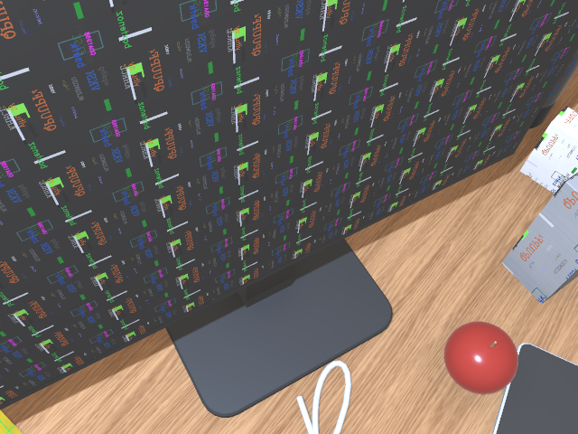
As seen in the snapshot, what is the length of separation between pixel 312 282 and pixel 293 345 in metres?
0.075

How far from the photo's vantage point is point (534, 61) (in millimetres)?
491

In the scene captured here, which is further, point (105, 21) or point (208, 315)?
point (208, 315)

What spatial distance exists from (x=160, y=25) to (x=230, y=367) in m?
0.392

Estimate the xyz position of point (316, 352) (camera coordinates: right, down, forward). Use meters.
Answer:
(0.028, 0.137, 0.590)

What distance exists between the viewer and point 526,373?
1.937 feet

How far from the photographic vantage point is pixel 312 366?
22.90 inches

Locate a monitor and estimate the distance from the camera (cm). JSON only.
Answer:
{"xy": [237, 169], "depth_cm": 38.5}

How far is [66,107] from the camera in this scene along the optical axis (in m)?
0.271

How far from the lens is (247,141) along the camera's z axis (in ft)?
1.201

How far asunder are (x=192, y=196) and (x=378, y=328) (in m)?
0.303

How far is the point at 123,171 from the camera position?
1.072 ft

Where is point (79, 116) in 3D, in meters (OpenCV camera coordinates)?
(-0.101, -0.048, 0.279)

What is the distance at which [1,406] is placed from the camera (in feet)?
1.547

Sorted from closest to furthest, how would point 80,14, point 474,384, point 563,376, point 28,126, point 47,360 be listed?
point 80,14
point 28,126
point 47,360
point 474,384
point 563,376

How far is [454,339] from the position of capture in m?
0.564

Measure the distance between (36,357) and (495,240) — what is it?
1.646ft

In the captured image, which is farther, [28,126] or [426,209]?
[426,209]
